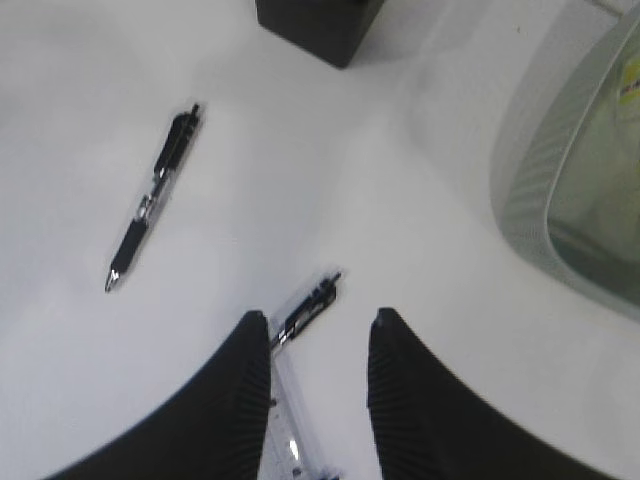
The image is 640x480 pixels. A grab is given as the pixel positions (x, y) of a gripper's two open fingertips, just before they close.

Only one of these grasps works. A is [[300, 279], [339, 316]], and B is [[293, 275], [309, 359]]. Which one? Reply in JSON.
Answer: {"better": "A", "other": "slips"}

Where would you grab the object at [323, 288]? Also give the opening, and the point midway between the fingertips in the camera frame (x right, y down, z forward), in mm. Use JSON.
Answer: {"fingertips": [[288, 291], [327, 328]], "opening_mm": 38, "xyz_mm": [-10, 63, 347]}

